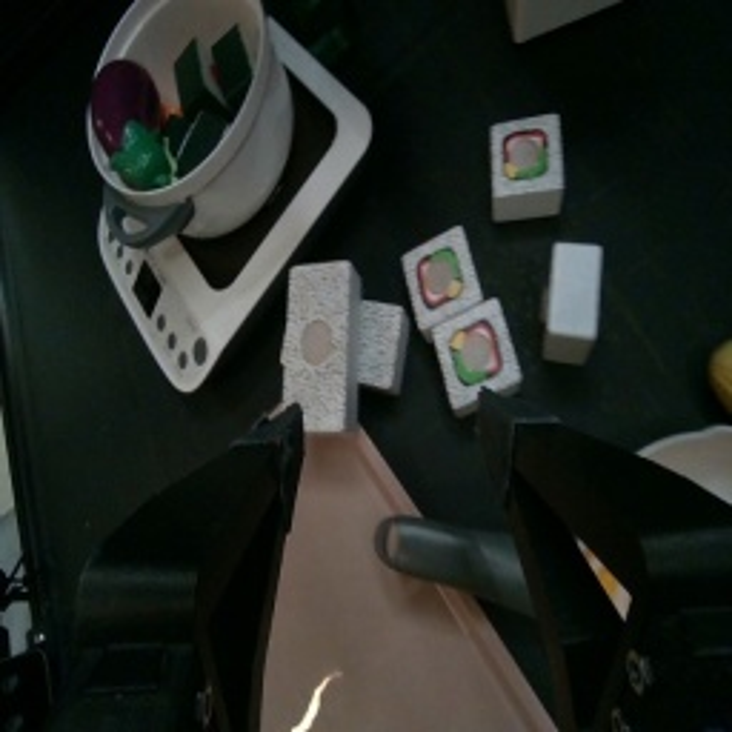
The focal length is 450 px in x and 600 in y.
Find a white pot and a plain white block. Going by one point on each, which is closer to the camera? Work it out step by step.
White pot: pixel (187, 104), depth: about 27.5 cm
Plain white block: pixel (573, 298), depth: about 22.0 cm
Comparison: 22.0 < 27.5
Answer: plain white block
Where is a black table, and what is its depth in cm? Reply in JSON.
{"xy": [616, 72], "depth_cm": 27.2}
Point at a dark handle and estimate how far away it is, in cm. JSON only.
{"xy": [458, 550], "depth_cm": 20.9}
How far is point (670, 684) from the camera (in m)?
0.067
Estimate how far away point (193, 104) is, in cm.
27.4
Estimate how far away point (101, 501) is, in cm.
31.0
